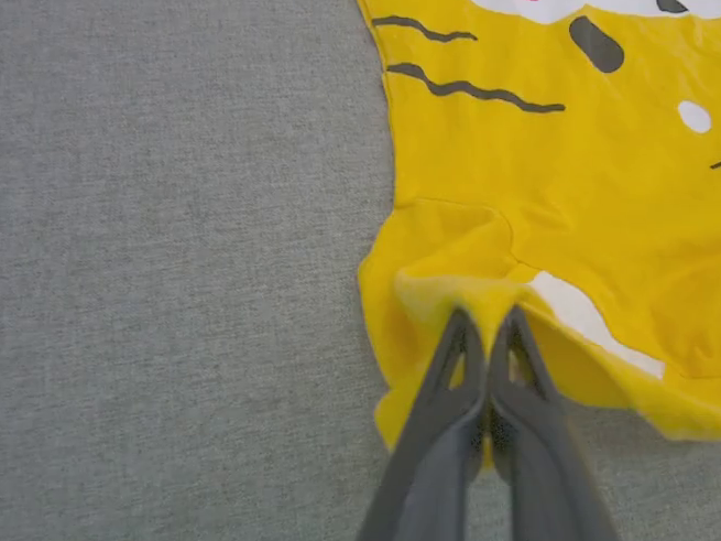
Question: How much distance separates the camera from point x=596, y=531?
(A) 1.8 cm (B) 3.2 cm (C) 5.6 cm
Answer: (C) 5.6 cm

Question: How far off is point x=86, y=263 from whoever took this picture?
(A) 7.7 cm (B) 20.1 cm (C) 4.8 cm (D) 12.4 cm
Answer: (B) 20.1 cm

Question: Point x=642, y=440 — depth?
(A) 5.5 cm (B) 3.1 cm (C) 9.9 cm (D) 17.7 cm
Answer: (D) 17.7 cm

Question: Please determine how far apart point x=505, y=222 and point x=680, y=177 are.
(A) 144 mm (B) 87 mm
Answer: (B) 87 mm

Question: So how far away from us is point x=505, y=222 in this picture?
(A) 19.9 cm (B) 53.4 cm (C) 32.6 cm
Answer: (A) 19.9 cm

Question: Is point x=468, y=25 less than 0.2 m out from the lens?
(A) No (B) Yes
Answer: (A) No

